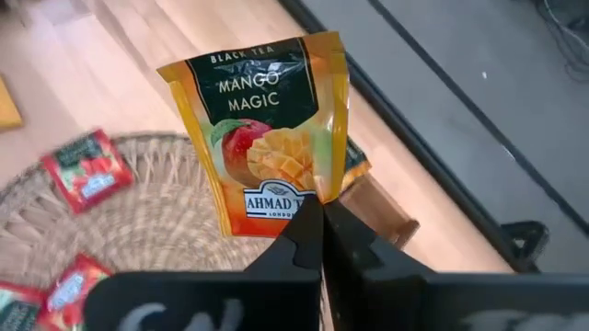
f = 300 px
Prompt: Say the depth of the surface at (330, 270).
Response: That's 3.5 in.

Prompt: Range to the surface at (274, 222)?
Response: About 4.7 in.

Prompt: Along the viewing direction, how far away is the surface at (555, 176)?
Response: 62.8 in from the camera.

Prompt: How long would a straight line from the surface at (426, 191) to the surface at (330, 270) be?
Response: Just about 15.4 in.

Prompt: Can you tell if the surface at (241, 147) is more than 11 in away from the camera? (yes/no)
Response: no

